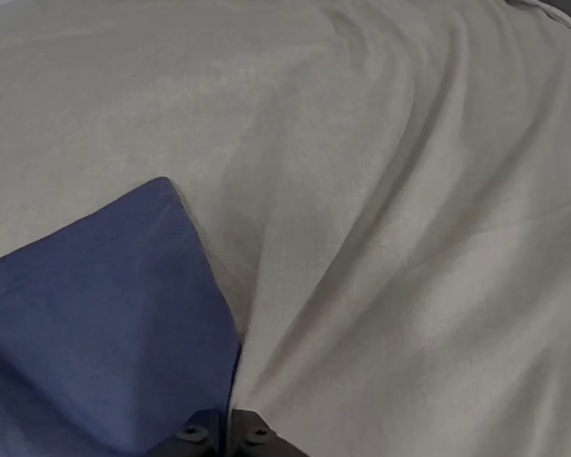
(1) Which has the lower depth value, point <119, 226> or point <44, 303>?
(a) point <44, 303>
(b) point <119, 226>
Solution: (a) point <44, 303>
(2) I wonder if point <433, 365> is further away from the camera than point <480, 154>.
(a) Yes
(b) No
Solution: (b) No
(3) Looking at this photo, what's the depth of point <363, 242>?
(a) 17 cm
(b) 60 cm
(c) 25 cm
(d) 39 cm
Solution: (a) 17 cm
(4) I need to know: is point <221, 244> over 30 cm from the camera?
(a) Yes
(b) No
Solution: (b) No
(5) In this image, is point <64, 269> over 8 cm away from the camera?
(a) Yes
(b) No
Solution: (a) Yes
